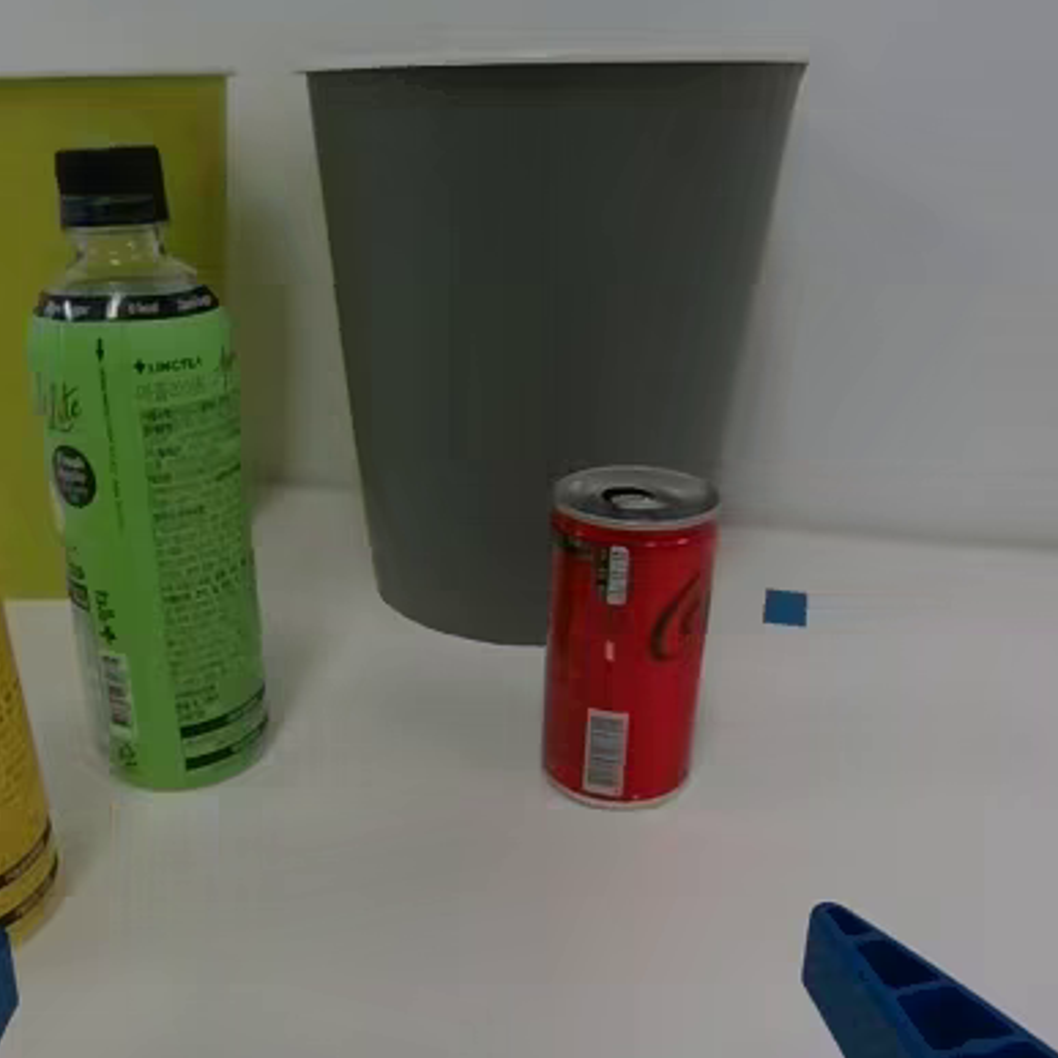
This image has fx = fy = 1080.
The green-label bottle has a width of 5.8 cm.
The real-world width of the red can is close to 4.8 cm.
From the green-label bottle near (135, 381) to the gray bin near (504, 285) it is 15.1 cm.
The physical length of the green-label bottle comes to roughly 20.2 cm.
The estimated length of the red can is 11.2 cm.
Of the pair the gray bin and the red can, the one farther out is the gray bin.
